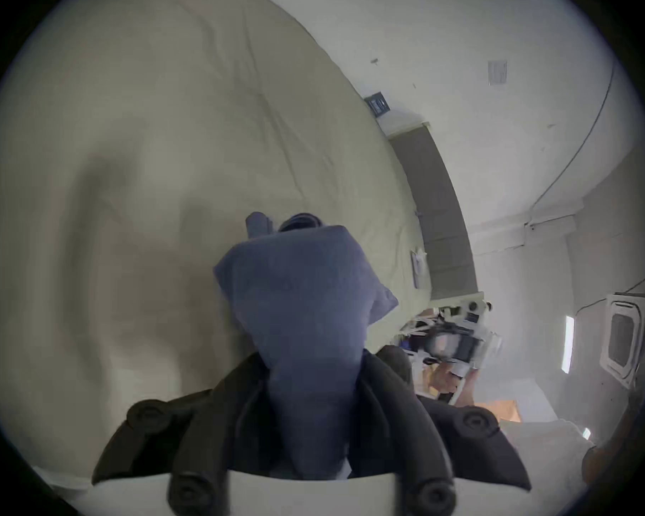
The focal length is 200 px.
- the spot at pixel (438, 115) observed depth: 105.7 centimeters.
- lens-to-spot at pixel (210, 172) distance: 12.0 centimeters.
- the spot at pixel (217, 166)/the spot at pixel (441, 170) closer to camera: The spot at pixel (217, 166).
